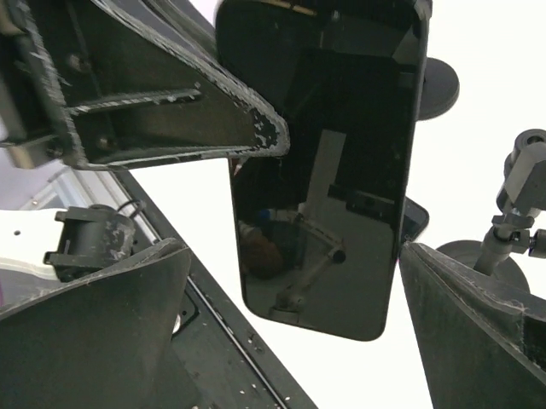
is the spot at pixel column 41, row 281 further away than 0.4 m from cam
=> yes
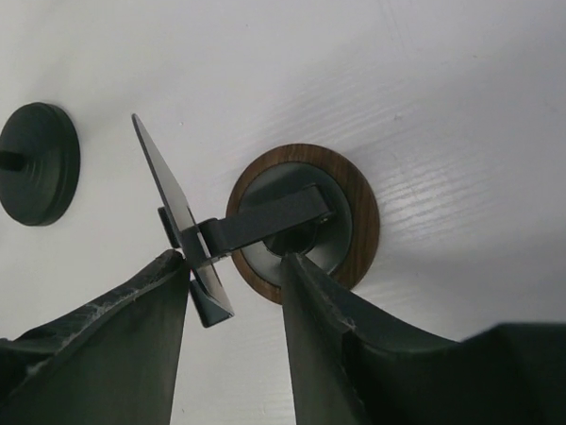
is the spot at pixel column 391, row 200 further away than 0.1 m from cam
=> yes
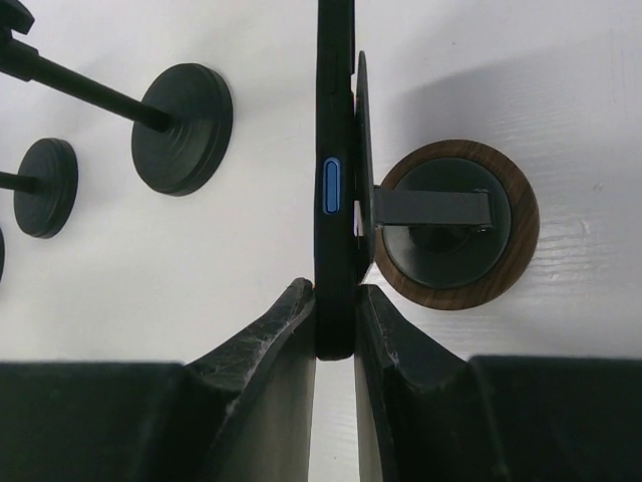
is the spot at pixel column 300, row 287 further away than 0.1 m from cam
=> yes
